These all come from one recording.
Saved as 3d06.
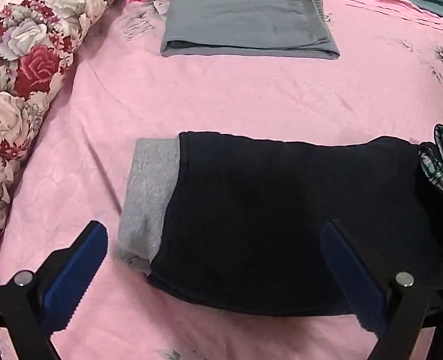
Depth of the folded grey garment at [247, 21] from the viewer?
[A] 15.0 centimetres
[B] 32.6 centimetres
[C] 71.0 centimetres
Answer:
[B]
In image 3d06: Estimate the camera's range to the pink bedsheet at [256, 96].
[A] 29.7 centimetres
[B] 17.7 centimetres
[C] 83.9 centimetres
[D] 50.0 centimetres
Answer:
[A]
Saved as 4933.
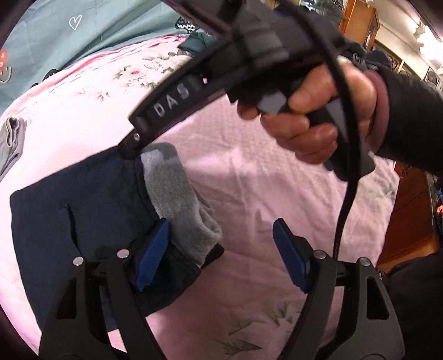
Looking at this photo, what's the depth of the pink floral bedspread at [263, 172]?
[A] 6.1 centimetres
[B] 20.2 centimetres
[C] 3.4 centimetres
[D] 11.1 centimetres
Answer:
[B]
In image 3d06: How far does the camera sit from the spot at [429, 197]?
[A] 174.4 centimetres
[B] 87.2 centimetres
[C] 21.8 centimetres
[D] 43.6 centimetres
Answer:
[C]
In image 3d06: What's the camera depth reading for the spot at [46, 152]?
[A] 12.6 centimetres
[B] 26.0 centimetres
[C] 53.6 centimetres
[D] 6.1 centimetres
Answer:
[B]
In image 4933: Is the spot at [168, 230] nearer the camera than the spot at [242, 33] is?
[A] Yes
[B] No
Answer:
[B]
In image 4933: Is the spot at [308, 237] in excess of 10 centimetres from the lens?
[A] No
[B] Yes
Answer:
[B]
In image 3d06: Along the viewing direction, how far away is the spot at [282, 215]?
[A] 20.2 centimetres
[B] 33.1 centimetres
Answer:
[A]
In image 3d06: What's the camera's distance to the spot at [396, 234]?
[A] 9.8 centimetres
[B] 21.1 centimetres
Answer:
[B]
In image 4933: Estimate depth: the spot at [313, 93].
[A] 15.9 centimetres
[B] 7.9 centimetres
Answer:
[B]
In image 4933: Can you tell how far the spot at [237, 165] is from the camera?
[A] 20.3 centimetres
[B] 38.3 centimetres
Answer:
[A]
